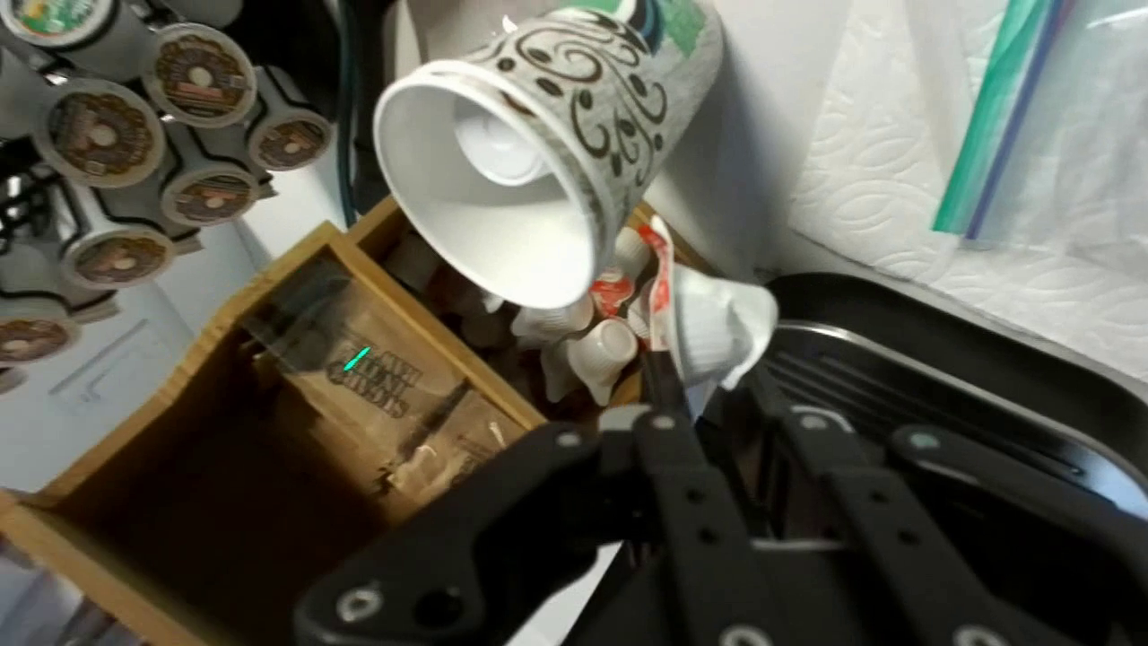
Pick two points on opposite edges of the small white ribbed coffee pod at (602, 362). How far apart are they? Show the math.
Physical size ~ 3.9 cm
Edges: (580, 379), (635, 339)
Apparent size = sqrt((635 - 580)**2 + (379 - 339)**2) = 68 px
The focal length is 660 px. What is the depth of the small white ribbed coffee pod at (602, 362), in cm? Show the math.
Distance from the camera = focal length * physical size / apparent size = 660 * 3.9 / 68 = 37.9 cm
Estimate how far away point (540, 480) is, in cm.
10.7
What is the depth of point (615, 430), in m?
0.134
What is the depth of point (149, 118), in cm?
31.7
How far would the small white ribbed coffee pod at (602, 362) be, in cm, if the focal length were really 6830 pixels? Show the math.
Distance from the camera = focal length * physical size / apparent size = 6830 * 3.9 / 68 = 391.7 cm
